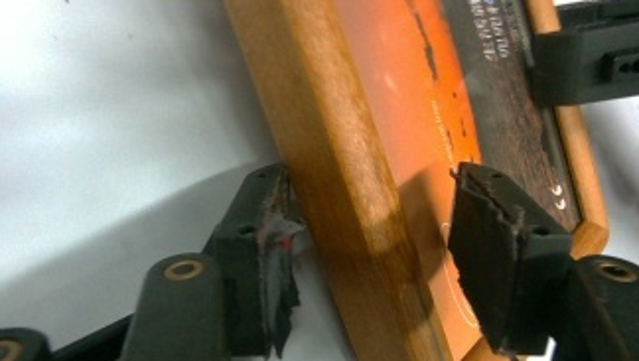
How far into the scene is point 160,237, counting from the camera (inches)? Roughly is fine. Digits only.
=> 4
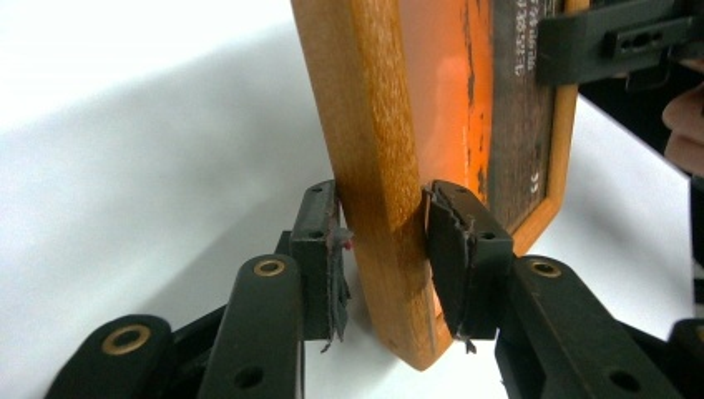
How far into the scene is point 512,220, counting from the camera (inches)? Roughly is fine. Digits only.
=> 7
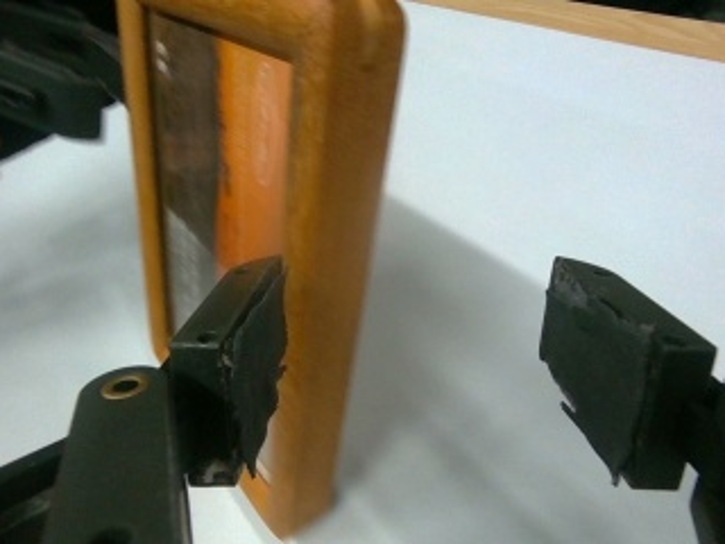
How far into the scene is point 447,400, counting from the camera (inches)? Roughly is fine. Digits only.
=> 8
